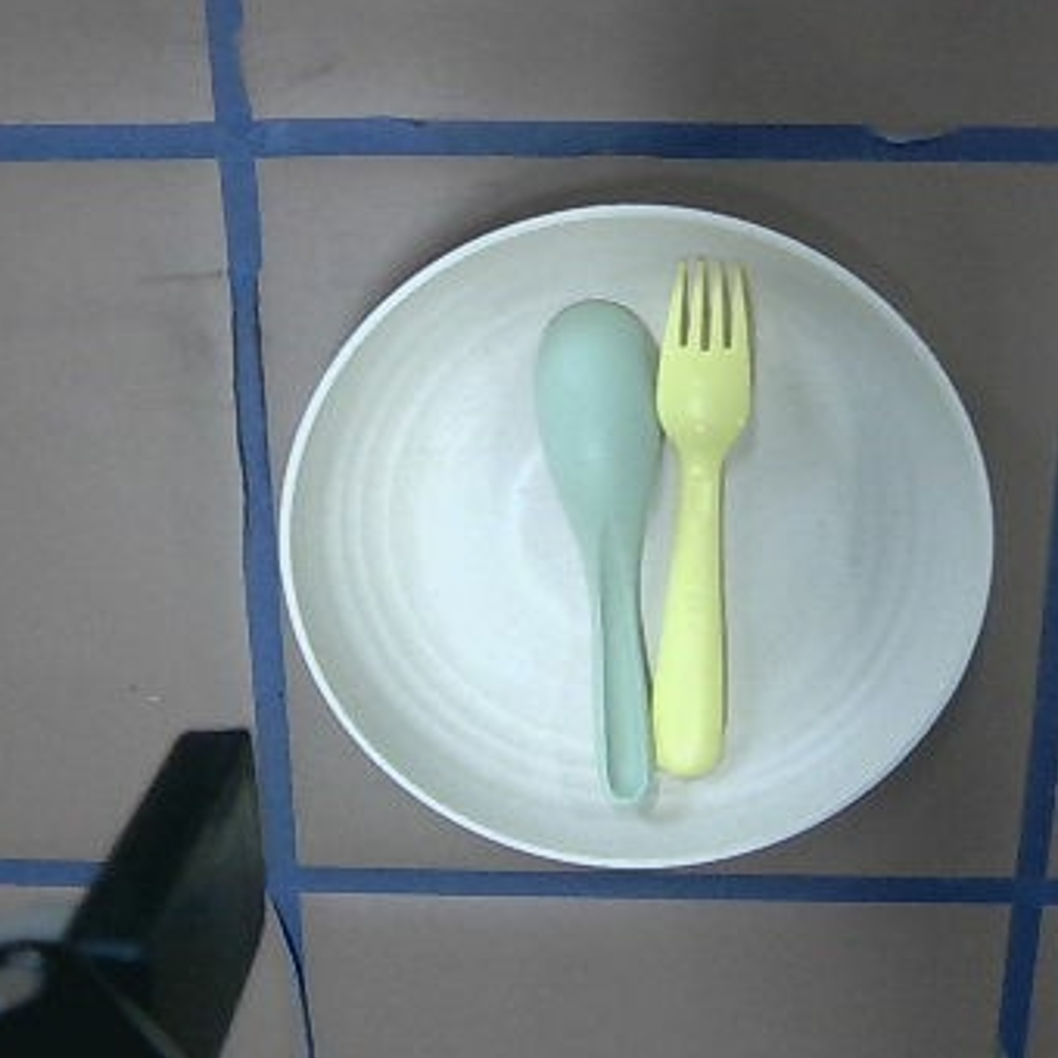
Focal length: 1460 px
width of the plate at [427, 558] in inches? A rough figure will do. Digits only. 8
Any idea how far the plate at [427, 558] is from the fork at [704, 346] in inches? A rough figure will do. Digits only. 4
